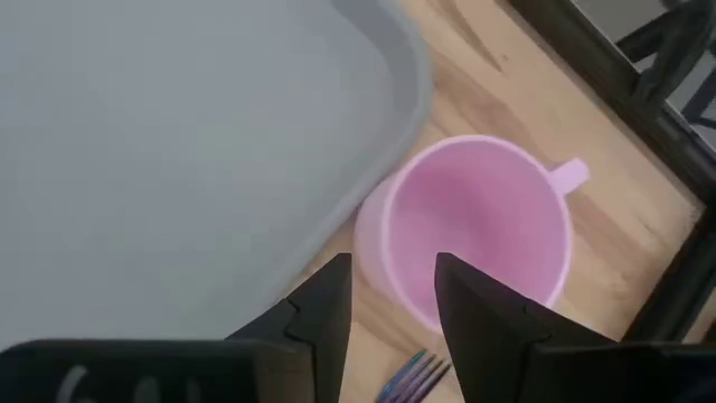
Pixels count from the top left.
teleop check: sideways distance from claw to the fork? right by 20 millimetres
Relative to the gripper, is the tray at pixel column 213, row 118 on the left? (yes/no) yes
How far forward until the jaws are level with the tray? 131 millimetres
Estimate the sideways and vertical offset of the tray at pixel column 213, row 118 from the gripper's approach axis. left by 101 millimetres, up by 27 millimetres
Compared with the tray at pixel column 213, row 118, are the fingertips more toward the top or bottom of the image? bottom
